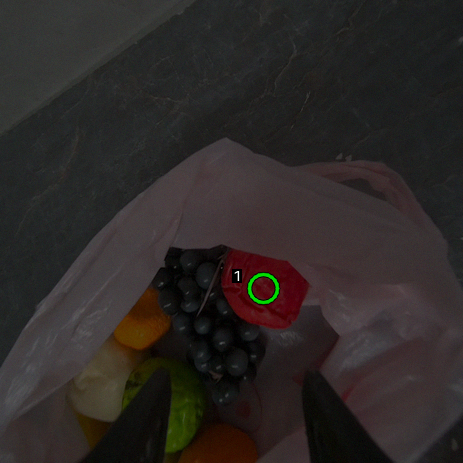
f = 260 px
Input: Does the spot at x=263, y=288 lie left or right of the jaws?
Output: Confirmed: right.
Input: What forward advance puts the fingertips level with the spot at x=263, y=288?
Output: 76 millimetres ahead.
